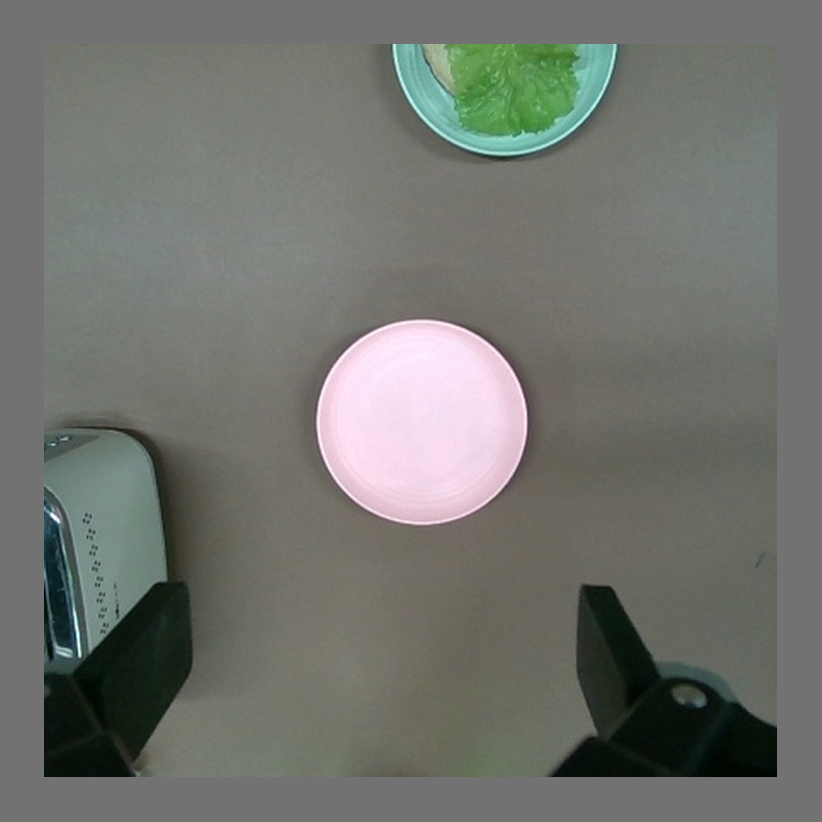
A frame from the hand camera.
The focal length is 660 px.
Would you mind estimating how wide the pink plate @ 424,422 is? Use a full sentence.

The pink plate @ 424,422 has a width of 20.1 cm.

